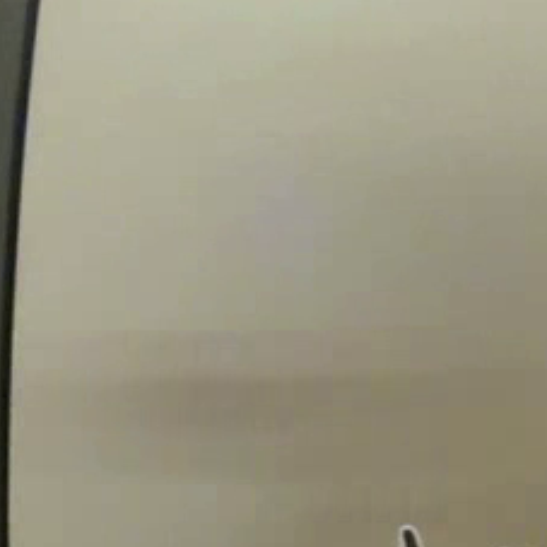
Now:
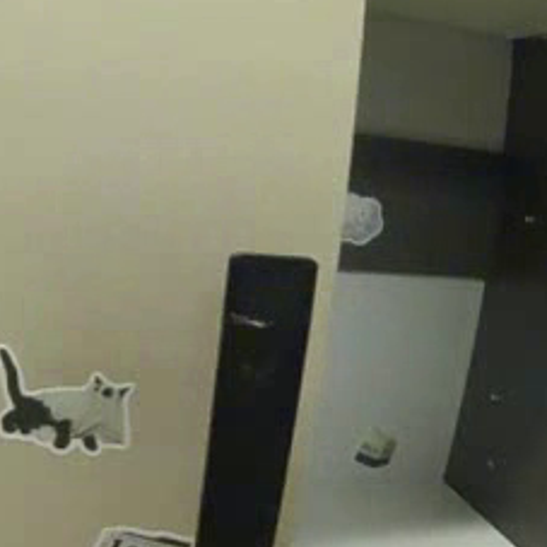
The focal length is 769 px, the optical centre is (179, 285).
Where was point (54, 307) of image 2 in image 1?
[475, 479]
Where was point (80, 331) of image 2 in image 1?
[499, 504]
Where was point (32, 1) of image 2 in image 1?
[465, 123]
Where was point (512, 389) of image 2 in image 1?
out of view
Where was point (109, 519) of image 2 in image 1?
out of view
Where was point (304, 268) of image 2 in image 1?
out of view
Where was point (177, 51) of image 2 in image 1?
out of view
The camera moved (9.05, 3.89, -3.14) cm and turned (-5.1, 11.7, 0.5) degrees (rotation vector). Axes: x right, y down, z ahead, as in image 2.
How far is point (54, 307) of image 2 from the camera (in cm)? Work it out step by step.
Same point in image 1: (475, 479)
Lens distortion: too large to triangulate
Estimated depth ≈ 27.3 cm
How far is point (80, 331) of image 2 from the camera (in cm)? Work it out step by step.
Same point in image 1: (499, 504)
Lens distortion: too large to triangulate
Estimated depth ≈ 27.6 cm
